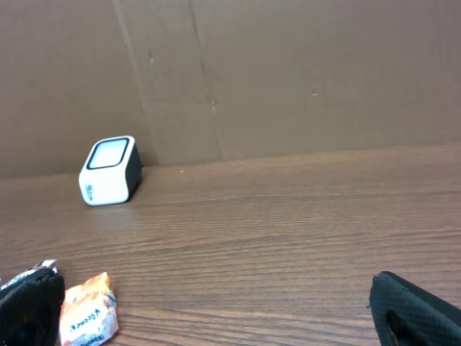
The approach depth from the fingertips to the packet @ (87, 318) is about 14 centimeters.
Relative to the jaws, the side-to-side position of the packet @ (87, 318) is 13 centimeters to the left.
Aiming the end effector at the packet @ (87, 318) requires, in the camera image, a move down.
